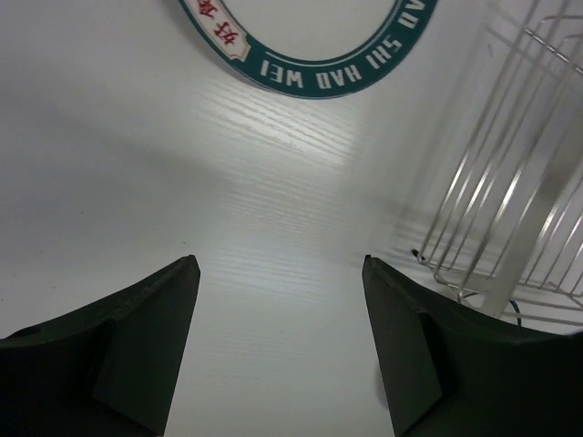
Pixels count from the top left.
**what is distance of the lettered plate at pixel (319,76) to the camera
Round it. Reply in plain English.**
The lettered plate at pixel (319,76) sits about 9 inches away.

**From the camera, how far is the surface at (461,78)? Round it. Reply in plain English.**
11 inches, roughly.

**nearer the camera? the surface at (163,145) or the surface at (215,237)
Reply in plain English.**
The closer one is the surface at (163,145).

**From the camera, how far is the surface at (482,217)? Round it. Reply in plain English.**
Looks like 14 inches.

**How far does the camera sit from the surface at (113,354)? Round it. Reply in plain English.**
The camera is 3 inches from the surface at (113,354).

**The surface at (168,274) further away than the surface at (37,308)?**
no

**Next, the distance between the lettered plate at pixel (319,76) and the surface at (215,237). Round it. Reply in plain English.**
I get 5 inches.

